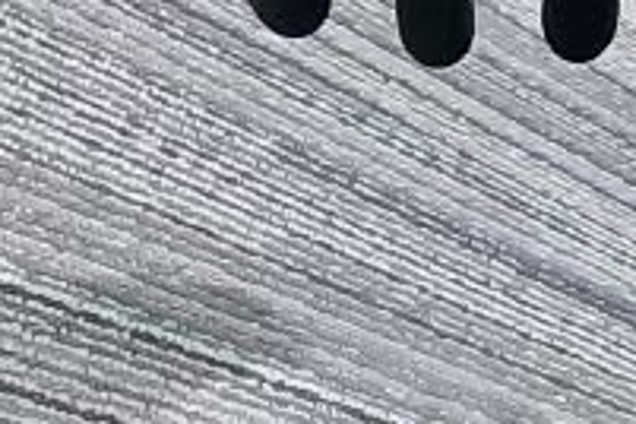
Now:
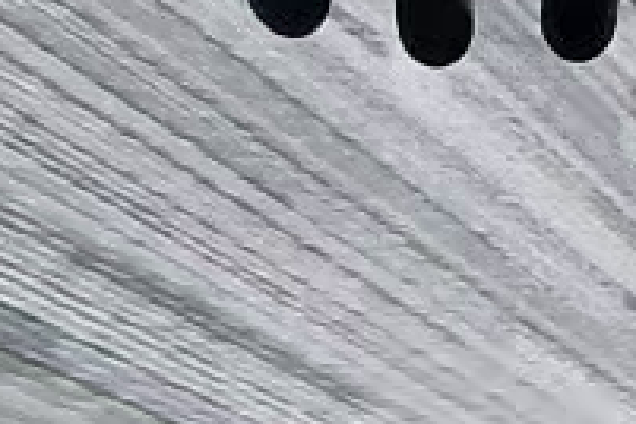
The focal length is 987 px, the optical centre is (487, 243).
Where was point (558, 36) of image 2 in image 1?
on the gripper
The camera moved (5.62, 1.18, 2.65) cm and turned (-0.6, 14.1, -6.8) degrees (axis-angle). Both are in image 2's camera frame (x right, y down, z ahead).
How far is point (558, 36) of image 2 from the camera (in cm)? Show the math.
Same point in image 1: it moves with the camera, so can't triangulate
Estimated depth ≈ 19.4 cm
